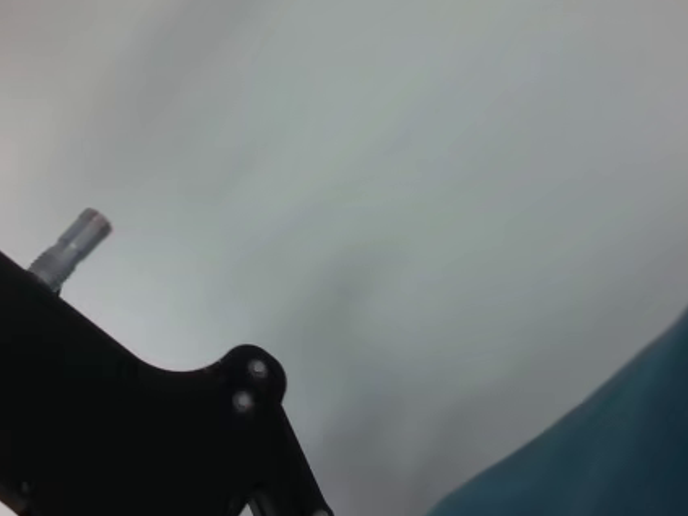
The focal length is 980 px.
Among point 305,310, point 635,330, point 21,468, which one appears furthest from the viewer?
point 305,310

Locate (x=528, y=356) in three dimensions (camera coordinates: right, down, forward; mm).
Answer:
(59, 31, 314)

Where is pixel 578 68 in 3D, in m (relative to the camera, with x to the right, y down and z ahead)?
(0.084, -0.068, 0.354)

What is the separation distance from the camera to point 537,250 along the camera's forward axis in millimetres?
330

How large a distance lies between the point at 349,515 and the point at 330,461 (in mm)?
20

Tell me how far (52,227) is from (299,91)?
0.441 feet

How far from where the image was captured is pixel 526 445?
0.29 metres

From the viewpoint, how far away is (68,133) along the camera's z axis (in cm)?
47.9

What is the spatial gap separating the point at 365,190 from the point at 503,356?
0.302 ft

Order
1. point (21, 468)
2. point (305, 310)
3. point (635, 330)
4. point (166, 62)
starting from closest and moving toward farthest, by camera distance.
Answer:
point (21, 468) → point (635, 330) → point (305, 310) → point (166, 62)

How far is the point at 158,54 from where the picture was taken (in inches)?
18.62

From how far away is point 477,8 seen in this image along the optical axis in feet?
1.28

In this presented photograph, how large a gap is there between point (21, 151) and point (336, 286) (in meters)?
0.21

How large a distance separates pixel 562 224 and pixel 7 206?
0.28 m

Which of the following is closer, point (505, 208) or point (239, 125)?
point (505, 208)

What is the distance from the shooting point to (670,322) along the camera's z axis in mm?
297

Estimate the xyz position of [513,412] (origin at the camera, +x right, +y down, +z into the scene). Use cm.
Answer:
(5.3, 4.8, 30.9)

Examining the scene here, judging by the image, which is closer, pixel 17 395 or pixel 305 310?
pixel 17 395

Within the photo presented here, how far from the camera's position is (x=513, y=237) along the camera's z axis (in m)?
0.34

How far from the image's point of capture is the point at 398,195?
0.37 meters

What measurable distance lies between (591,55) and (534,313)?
101mm

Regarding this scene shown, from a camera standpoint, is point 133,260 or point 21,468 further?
point 133,260

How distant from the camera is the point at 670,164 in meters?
0.32
